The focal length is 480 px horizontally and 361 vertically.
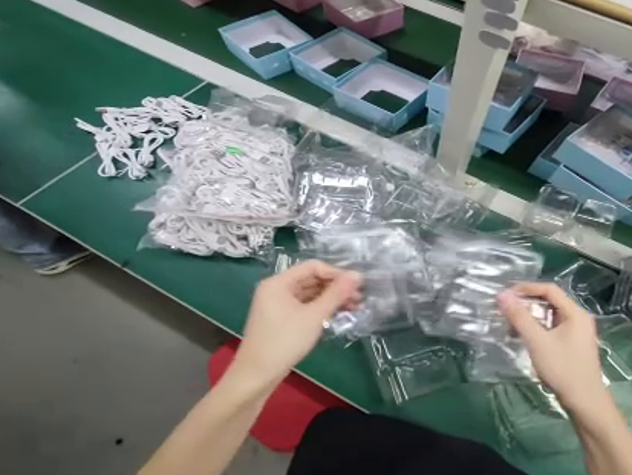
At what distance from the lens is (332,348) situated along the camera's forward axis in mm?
722

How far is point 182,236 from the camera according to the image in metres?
0.770

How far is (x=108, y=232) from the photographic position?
854 mm

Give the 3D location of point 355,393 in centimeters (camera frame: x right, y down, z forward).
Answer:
(6.0, 26.1, 68.3)

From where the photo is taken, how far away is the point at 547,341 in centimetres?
36.2

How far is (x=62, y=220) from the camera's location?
88.0 cm

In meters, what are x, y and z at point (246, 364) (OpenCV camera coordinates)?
(-0.041, 0.111, 0.374)

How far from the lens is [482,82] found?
45.3 cm

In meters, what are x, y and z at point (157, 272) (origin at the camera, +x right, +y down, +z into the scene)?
(-0.221, 0.060, 0.813)

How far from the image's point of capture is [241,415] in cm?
37.5

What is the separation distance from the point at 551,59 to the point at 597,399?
31.02 inches

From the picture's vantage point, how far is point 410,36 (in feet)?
3.017

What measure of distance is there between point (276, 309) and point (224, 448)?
11.8 cm

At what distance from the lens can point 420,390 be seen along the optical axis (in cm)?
63.9
